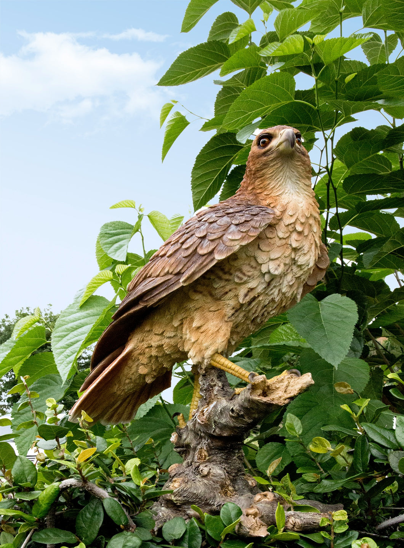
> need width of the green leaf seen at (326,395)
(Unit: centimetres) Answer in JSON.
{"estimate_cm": 9.5}
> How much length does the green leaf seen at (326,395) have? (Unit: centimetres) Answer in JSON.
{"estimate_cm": 13.6}
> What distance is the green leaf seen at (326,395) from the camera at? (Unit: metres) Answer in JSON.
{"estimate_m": 0.864}
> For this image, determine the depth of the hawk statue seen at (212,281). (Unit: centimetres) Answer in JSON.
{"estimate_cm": 80.3}
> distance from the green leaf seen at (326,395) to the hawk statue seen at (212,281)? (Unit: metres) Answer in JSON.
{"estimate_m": 0.205}
